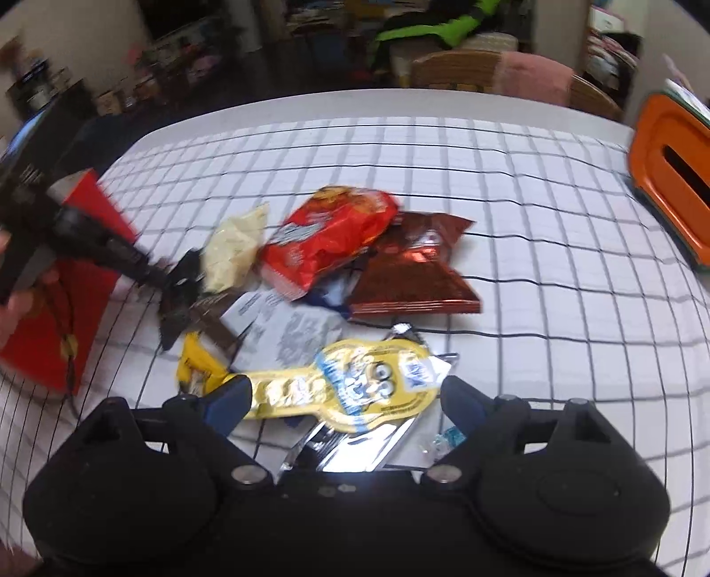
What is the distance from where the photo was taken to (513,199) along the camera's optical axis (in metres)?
0.281

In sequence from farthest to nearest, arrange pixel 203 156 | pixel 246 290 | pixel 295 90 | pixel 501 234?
1. pixel 295 90
2. pixel 203 156
3. pixel 501 234
4. pixel 246 290

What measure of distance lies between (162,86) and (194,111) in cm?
42.2

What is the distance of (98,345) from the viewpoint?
10.12 inches

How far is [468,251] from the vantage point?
25.5 centimetres

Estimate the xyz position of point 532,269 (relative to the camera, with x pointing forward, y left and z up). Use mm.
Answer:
(238, -149, 27)

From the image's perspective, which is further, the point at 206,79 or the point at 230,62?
the point at 230,62

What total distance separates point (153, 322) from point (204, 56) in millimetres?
3749

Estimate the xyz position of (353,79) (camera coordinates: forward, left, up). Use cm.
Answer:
(213.6, -4.3, 172.4)

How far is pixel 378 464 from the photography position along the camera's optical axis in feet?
0.546

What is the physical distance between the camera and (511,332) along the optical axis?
213mm

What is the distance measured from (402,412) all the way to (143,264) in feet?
0.632

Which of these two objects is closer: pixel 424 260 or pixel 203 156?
pixel 424 260

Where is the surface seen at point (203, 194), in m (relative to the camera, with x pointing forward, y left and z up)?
(0.350, 0.172, 0.128)

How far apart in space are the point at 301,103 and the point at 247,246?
1.144ft

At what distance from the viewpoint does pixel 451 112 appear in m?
0.382

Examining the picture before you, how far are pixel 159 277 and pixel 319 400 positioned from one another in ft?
0.492

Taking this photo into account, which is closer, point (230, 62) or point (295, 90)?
point (295, 90)

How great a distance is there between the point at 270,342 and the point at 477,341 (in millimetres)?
136

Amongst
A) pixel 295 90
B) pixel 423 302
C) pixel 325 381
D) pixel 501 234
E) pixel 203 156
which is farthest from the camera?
pixel 295 90

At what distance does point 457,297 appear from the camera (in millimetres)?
195

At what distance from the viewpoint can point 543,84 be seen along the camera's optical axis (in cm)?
45.3

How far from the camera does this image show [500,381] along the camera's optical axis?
19.6 cm
